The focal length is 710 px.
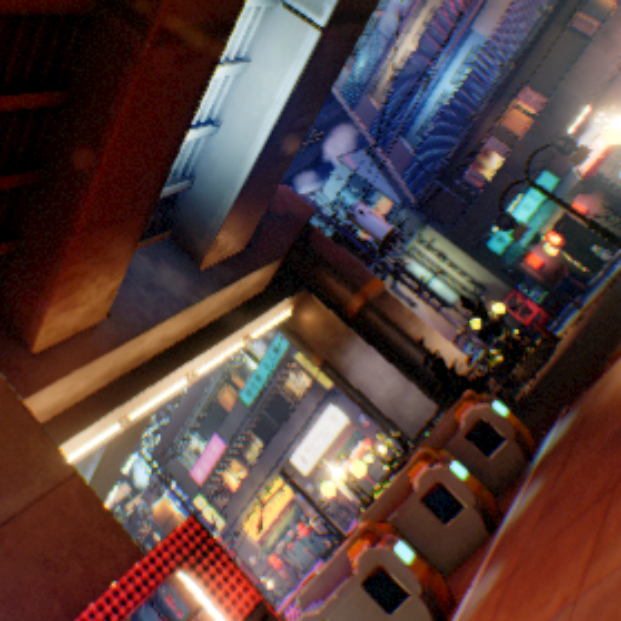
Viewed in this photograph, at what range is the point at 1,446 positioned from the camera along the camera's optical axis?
4493 millimetres

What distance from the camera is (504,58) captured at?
95.9ft

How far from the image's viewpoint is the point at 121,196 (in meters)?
12.7

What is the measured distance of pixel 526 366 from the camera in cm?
2057

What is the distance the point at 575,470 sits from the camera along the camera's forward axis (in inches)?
342

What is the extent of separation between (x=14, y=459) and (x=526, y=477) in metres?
7.99

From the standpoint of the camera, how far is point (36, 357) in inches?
559

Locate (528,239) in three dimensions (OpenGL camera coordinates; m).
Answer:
(8.98, 3.34, -31.84)

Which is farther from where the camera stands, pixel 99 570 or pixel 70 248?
pixel 70 248

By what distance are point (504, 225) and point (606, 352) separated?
8.15m

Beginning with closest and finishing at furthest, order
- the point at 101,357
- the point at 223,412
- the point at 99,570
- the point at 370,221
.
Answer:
the point at 99,570, the point at 101,357, the point at 370,221, the point at 223,412

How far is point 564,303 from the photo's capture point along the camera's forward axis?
33.1m

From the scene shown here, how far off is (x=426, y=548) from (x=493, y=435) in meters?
1.99

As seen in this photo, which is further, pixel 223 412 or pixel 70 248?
pixel 223 412

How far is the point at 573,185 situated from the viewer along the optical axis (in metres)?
30.1

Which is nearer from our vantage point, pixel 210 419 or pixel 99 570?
pixel 99 570

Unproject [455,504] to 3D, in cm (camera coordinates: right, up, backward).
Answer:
(176, -234, -1041)

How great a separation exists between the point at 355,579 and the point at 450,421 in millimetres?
3678

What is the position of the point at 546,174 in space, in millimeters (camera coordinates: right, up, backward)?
(9685, 5949, -31071)

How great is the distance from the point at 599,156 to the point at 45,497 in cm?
2872

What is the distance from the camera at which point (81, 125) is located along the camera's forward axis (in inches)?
447

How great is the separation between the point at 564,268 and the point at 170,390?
20.7 m

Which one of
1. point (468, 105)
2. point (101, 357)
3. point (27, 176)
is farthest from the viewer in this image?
point (468, 105)
